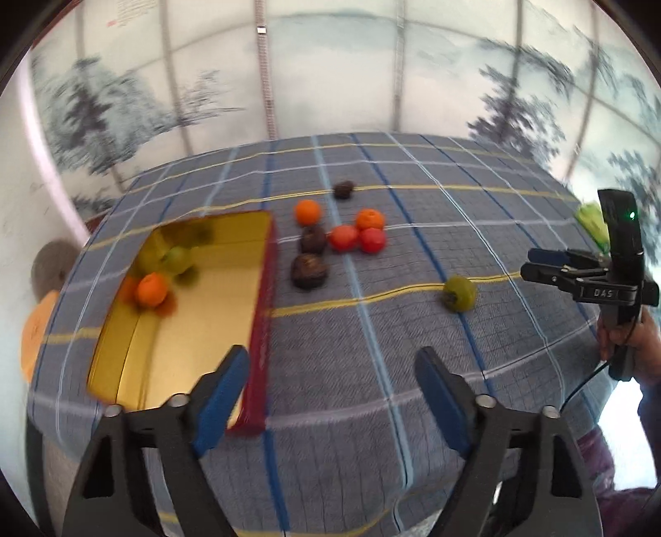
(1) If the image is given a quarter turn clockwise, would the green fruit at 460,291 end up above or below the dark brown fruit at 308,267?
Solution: Below
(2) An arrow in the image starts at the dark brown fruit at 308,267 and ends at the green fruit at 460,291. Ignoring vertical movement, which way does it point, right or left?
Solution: Right
